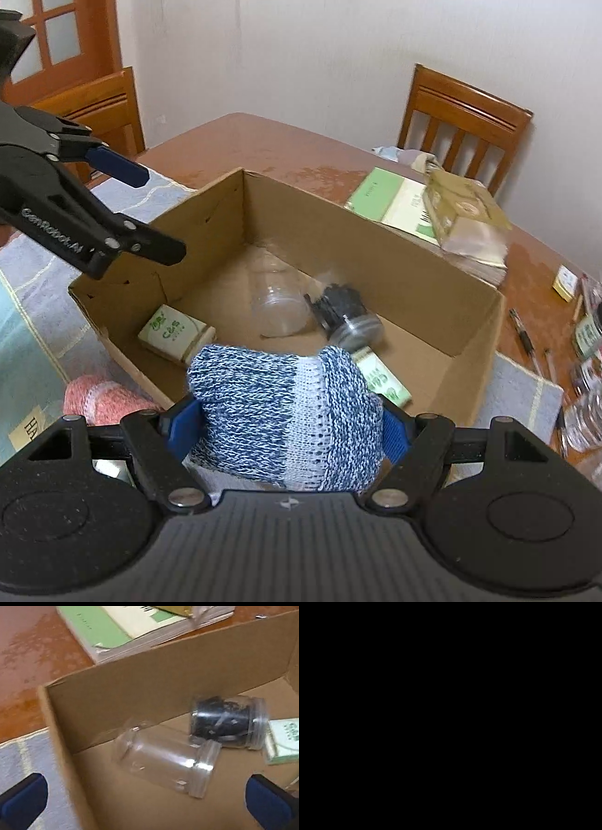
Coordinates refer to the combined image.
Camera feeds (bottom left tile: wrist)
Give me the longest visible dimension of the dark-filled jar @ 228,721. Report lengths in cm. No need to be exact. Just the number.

8

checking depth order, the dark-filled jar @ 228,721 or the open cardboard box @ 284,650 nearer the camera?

dark-filled jar

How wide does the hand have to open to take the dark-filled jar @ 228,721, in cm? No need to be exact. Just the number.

5

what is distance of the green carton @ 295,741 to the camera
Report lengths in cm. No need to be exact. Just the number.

31

